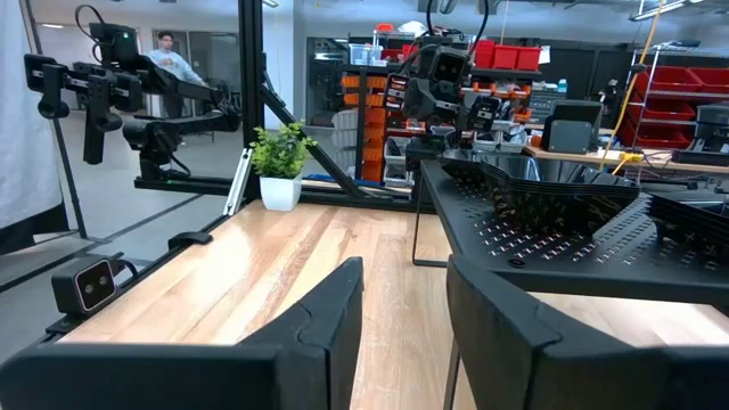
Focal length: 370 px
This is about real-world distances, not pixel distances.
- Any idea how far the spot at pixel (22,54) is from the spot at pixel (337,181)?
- 222 centimetres
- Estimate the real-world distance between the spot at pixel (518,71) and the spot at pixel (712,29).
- 352 centimetres
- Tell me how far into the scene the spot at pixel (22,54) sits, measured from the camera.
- 192 centimetres
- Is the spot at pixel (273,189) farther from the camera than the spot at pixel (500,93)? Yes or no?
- No
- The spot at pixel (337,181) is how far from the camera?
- 76 centimetres
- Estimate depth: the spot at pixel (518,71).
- 206 centimetres
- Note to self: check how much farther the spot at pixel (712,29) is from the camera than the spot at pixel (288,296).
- 345 centimetres
